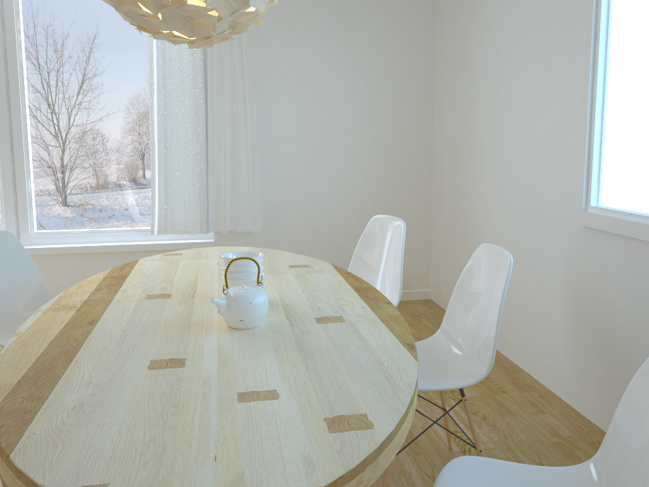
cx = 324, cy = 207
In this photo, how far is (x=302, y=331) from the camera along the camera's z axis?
65.4 inches

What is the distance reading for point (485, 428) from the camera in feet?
8.24

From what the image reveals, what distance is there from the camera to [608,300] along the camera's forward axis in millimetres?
2442

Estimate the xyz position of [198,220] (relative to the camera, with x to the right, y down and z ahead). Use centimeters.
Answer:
(-89, 9, 398)

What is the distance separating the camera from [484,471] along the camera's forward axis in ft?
4.60

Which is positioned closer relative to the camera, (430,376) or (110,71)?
(430,376)

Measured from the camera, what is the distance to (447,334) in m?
2.23

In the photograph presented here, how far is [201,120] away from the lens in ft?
12.9

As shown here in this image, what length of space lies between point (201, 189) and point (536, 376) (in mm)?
2471

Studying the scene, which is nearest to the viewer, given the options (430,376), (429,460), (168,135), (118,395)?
(118,395)

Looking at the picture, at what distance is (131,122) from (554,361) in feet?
10.4

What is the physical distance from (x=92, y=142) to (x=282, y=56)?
1505 millimetres

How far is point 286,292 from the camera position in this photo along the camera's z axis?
6.82ft

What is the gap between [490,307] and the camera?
2.00 m

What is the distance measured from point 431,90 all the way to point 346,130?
0.74 meters

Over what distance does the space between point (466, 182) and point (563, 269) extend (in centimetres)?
117

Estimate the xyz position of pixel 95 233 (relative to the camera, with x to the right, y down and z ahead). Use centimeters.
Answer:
(-167, 19, 409)

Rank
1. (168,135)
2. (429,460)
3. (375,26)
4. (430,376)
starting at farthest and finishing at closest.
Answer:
(375,26)
(168,135)
(429,460)
(430,376)

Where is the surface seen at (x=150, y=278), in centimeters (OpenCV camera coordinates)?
(-71, 29, 229)

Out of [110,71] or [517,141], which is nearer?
[517,141]

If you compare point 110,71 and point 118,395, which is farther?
point 110,71

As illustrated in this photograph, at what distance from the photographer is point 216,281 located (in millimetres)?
2249

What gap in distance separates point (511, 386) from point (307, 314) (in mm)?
1638
